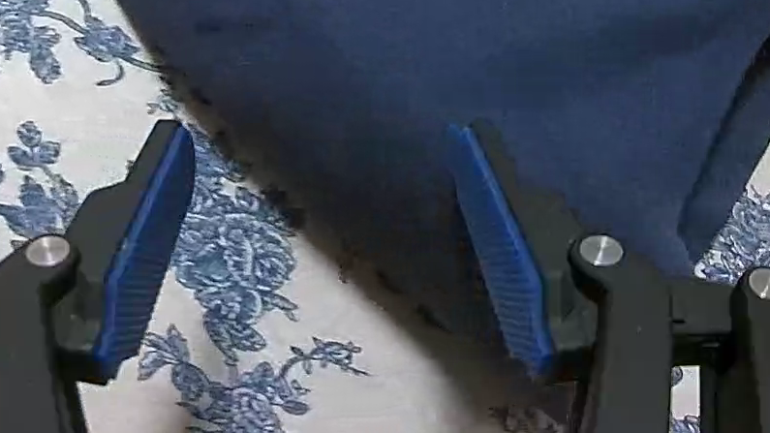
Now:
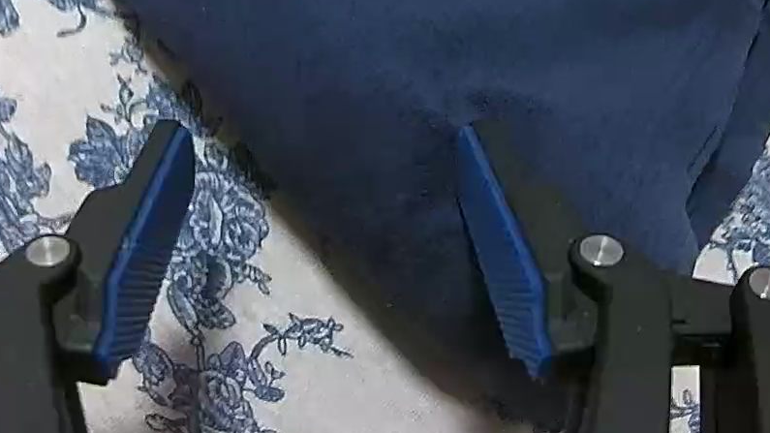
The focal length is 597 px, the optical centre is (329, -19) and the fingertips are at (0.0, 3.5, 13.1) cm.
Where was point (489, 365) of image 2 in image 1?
[493, 379]
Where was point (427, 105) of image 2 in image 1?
[436, 126]
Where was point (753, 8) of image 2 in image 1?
[751, 35]
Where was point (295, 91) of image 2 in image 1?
[318, 127]
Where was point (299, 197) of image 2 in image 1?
[322, 231]
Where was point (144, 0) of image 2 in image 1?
[179, 50]
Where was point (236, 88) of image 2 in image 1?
[265, 129]
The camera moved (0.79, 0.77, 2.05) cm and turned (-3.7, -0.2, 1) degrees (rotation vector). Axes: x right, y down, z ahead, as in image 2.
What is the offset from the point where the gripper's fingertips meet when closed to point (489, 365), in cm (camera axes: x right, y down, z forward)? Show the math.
Same point in image 1: (493, 379)
Lens distortion: too large to triangulate
Depth by eye ≈ 11.9 cm
Right of the camera ≈ 3.9 cm
Down from the camera ≈ 9.3 cm
From the fingertips = (right, down, depth) − fingertips = (3.9, 9.3, 11.9) − (0.0, 3.5, 13.1) = (3.9, 5.8, -1.2) cm
Would the fingertips close on that exact spot? no
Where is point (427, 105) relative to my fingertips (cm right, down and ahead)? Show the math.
Same point in image 1: (436, 126)
Lens distortion: too large to triangulate
Depth by eye ≈ 14.4 cm
Right of the camera = (x − centre x) × depth ÷ focal length = (427 − 329) × 14.4 ÷ 597 = 2.4 cm
Down from the camera = (y − centre y) × depth ÷ focal length = (105 − (-19)) × 14.4 ÷ 597 = 3.0 cm
From the fingertips = (right, down, depth) − fingertips = (2.4, 3.0, 14.4) − (0.0, 3.5, 13.1) = (2.4, -0.5, 1.3) cm
Would the fingertips close on that exact spot? maybe
